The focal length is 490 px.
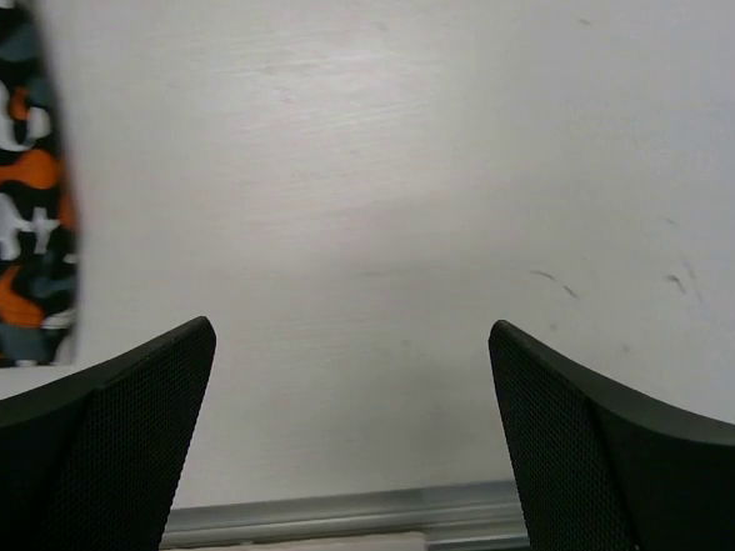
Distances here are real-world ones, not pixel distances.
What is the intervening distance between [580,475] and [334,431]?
0.272 meters

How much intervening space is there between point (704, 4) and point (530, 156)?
139 mm

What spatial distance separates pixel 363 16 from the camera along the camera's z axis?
30.7 centimetres

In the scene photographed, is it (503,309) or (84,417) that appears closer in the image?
(84,417)

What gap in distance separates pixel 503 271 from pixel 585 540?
9.78 inches

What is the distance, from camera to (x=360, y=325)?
1.088ft

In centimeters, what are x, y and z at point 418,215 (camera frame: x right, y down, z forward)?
(3.4, -4.0, 32.1)

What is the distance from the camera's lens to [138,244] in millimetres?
331

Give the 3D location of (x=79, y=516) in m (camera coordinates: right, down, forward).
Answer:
(-0.049, 0.041, 0.083)

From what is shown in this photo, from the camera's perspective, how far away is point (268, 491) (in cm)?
35.0

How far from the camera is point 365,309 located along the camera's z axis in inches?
13.00

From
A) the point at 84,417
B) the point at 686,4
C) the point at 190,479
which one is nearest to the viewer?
the point at 84,417

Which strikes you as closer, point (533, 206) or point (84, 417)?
point (84, 417)

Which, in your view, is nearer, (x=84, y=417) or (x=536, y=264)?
(x=84, y=417)

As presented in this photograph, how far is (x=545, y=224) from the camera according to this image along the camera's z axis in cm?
31.8

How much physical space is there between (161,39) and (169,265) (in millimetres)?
148

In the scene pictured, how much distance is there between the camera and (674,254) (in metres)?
0.315

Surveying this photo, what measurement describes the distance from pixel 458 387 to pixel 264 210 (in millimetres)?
178

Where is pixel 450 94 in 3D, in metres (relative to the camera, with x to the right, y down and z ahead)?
(0.054, -0.116, 0.311)

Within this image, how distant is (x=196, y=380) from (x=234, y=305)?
200 mm

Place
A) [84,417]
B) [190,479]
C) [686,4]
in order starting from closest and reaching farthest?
[84,417] → [686,4] → [190,479]

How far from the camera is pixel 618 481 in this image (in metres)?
0.074

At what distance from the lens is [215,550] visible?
1.165ft
